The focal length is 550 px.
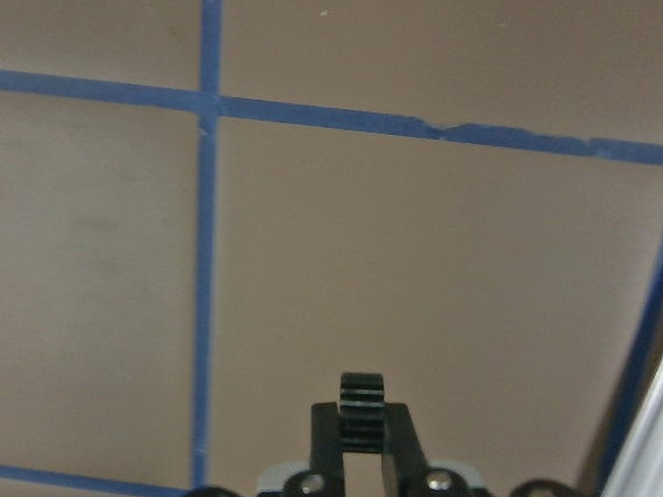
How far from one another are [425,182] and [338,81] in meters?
0.067

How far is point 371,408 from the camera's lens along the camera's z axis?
0.483ft

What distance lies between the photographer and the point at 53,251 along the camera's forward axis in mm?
297

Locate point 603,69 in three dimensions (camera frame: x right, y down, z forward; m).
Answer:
(0.129, -0.085, 0.261)

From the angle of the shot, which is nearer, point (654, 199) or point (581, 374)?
point (654, 199)

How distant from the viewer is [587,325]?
0.984 feet

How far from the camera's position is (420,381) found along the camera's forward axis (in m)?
0.313

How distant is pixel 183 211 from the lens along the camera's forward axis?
11.32 inches

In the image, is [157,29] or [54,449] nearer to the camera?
[157,29]

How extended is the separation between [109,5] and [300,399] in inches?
9.12

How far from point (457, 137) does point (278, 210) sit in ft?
0.321

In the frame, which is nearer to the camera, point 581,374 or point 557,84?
point 557,84

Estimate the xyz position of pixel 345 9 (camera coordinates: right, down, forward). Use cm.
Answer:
(0.7, -11.3, 25.6)

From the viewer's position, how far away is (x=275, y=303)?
30.2 cm

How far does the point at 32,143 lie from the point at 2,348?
0.409 ft

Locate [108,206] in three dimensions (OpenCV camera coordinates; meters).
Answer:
(-0.119, -0.022, 0.288)

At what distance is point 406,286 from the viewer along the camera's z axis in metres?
0.297

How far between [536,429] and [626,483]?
6.4cm

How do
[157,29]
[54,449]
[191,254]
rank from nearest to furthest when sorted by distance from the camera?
[157,29] < [191,254] < [54,449]

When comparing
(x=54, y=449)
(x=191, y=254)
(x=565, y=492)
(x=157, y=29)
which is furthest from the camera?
(x=54, y=449)

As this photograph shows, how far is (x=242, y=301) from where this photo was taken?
30.2cm

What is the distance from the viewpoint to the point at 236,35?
0.856 feet

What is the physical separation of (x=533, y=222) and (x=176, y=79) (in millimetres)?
195
